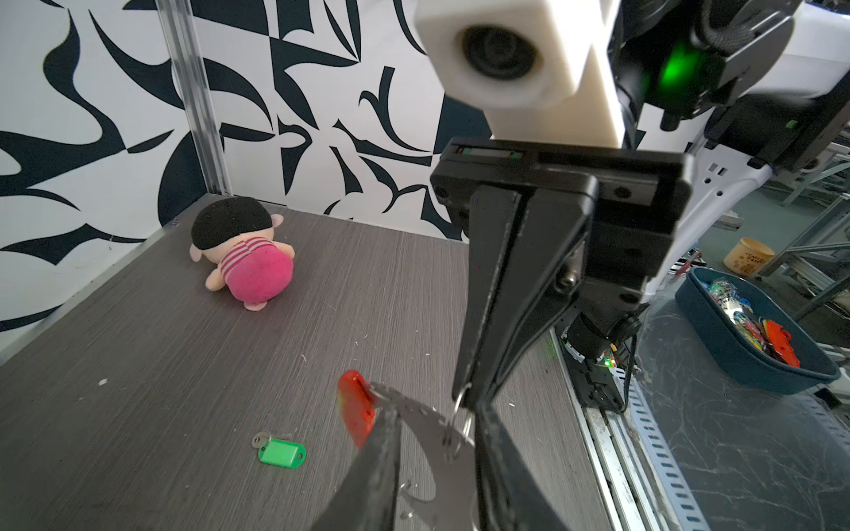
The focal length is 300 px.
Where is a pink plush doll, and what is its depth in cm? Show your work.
Pixel: (234, 225)
Edges: (193, 224), (291, 274)
Span in pixels = sqrt((291 - 193)^2 + (274 - 224)^2) = 110 px
Actual span: about 17.0 cm
Distance from the camera = focal length * actual span / span in pixels = 300 * 17.0 / 110 = 46.4 cm
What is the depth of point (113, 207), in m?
0.474
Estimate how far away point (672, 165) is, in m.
0.102
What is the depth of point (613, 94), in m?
0.095
